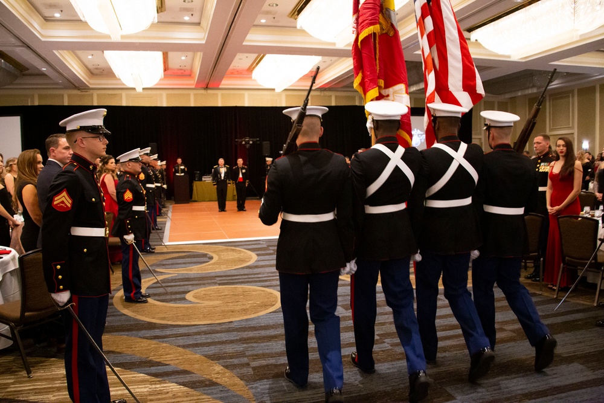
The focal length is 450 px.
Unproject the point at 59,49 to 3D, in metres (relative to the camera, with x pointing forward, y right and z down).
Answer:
(10.21, -5.50, -3.44)

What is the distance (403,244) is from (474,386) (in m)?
1.00

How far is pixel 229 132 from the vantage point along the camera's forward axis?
17578 millimetres

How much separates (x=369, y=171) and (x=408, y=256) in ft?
1.87

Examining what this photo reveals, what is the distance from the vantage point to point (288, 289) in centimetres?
265

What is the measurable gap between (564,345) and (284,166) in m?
2.56

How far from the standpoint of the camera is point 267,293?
491 centimetres

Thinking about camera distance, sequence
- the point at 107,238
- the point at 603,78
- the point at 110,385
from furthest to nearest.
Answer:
the point at 603,78 → the point at 110,385 → the point at 107,238

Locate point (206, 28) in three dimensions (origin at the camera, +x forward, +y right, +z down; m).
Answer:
(9.41, -1.99, -3.61)

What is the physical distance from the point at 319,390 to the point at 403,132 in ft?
6.01

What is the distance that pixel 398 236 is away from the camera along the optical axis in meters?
2.67

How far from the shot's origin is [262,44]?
1034 cm

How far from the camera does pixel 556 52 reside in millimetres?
10609

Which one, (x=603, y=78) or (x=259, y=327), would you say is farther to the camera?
(x=603, y=78)

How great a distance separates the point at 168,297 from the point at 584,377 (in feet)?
12.4

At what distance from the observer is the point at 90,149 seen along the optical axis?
95.3 inches

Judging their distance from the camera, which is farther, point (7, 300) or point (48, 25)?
point (48, 25)

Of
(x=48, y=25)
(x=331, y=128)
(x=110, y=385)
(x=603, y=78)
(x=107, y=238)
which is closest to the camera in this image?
(x=107, y=238)

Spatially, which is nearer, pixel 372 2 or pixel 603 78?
pixel 372 2

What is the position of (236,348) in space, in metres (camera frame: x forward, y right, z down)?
(3.46, -0.50, 1.13)

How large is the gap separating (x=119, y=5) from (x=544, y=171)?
6.88 meters

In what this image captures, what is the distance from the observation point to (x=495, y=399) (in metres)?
2.60

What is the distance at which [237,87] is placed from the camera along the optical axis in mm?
16938
